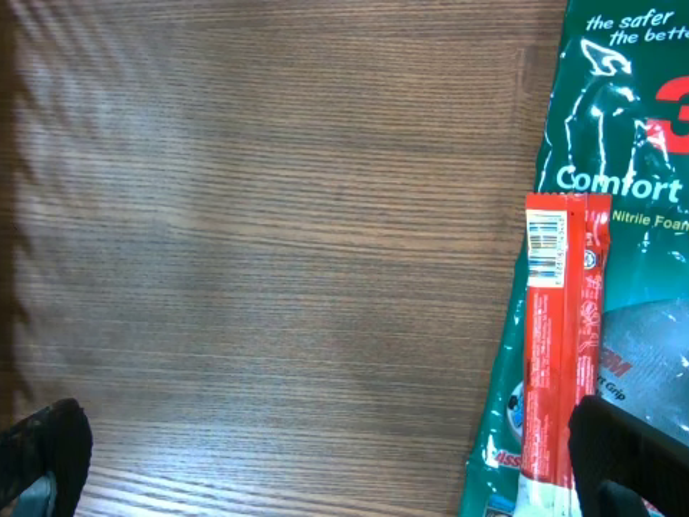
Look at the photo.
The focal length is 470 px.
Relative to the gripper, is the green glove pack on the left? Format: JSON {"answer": false}
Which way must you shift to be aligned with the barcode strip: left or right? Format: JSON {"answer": "right"}
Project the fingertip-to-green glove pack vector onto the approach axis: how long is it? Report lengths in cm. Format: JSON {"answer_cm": 11.6}
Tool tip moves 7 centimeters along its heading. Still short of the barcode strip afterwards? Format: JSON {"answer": true}
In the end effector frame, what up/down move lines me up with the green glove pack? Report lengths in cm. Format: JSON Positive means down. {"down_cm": -4.0}
